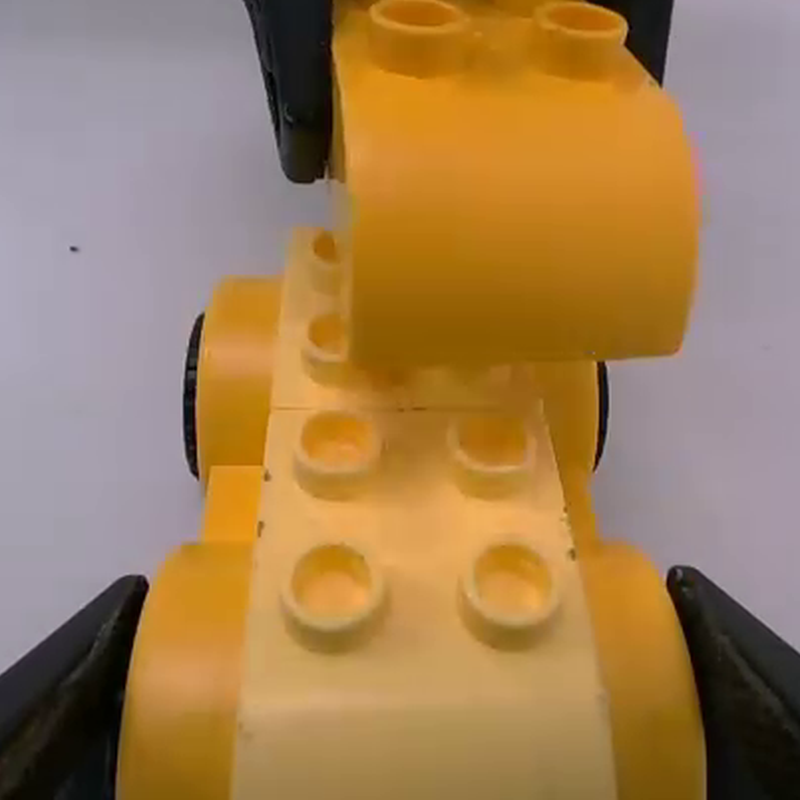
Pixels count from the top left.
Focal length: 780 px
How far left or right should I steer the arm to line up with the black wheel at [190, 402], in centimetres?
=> 3.0 cm left
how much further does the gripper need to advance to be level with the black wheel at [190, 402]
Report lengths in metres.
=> Approx. 0.021 m
